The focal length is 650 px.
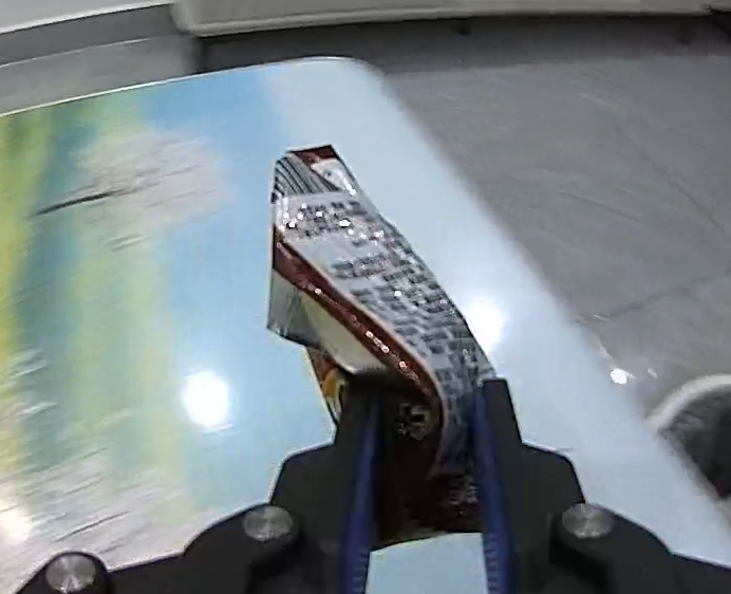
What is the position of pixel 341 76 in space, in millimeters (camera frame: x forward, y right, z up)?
(479, -20, 168)

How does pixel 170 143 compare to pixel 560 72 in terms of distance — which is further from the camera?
pixel 560 72

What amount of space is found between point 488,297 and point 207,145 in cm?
20.8

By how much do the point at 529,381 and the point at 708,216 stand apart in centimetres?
107.8

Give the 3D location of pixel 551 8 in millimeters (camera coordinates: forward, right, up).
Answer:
(1553, 488, 761)

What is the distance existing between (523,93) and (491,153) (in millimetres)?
297

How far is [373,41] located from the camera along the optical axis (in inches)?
61.21

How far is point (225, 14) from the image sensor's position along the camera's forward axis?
1279 mm

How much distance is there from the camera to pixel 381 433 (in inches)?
4.37

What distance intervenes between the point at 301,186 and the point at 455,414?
0.181ft

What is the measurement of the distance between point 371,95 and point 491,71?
3.805 feet

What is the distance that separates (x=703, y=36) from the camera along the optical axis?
1872 millimetres

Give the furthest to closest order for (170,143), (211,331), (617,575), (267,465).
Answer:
(170,143) → (211,331) → (267,465) → (617,575)

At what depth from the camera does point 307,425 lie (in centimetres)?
27.3

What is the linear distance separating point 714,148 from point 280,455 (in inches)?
57.02

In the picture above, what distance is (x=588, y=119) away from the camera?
1379 millimetres

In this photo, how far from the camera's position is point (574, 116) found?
54.38 inches

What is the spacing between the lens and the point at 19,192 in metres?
0.36

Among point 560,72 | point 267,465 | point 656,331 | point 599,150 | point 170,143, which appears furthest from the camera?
point 560,72

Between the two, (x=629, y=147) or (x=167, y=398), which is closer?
(x=167, y=398)

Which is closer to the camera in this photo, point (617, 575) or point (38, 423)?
point (617, 575)

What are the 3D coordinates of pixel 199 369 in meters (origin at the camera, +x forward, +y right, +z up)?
(0.289, -0.076, -0.034)

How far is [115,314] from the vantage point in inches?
12.08
